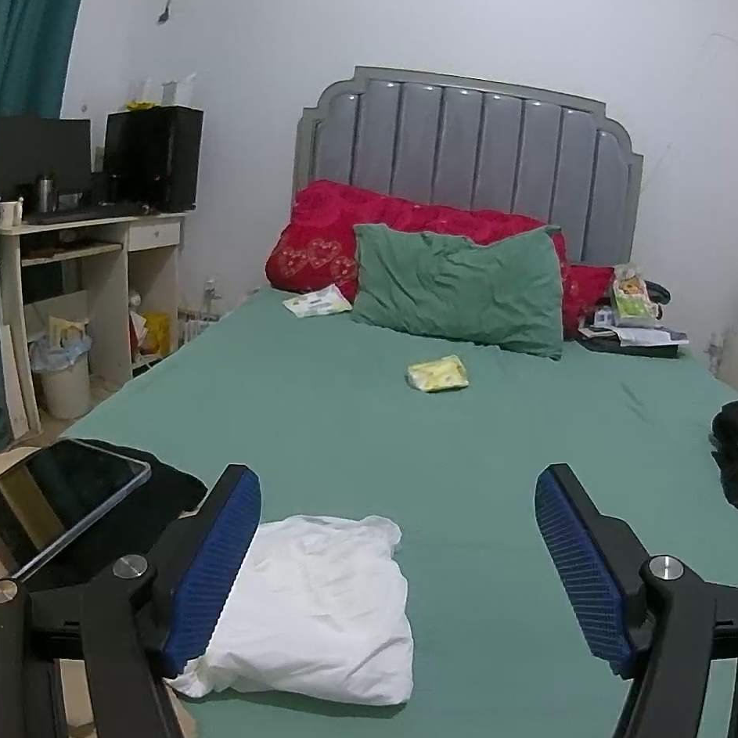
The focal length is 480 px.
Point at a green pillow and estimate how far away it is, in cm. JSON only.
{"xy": [423, 284], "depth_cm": 136.8}
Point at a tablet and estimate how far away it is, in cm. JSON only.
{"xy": [10, 527], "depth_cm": 31.6}
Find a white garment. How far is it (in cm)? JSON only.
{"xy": [315, 619], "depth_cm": 34.3}
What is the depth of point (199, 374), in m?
0.92
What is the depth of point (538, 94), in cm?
171.0
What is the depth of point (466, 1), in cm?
163.1
